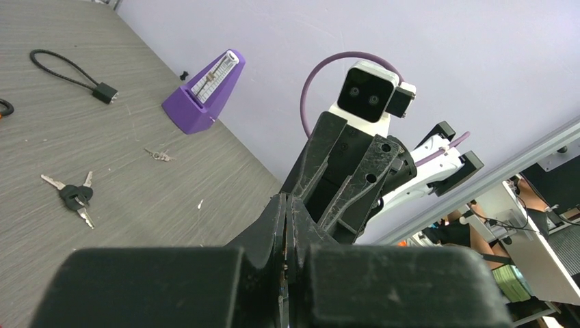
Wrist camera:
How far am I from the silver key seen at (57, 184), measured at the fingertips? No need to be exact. 40 centimeters.
